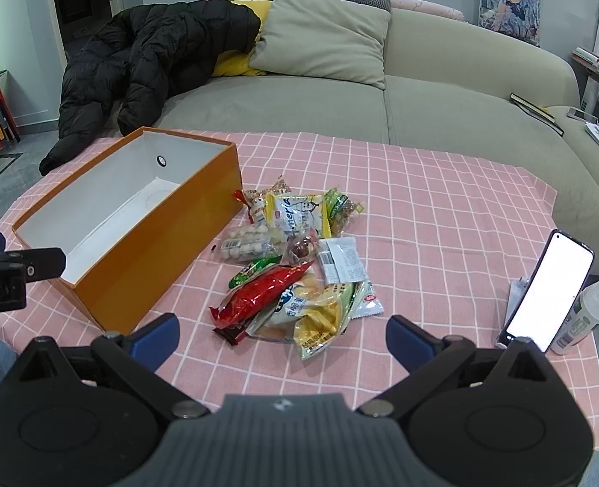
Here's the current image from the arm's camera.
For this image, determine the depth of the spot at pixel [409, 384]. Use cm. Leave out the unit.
6.6

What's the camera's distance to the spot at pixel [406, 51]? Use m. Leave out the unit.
1.023

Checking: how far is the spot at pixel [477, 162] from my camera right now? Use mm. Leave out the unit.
638

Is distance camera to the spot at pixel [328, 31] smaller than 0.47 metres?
No.

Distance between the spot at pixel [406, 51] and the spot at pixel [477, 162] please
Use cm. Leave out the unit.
67.4

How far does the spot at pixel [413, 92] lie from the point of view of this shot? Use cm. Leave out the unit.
91.2

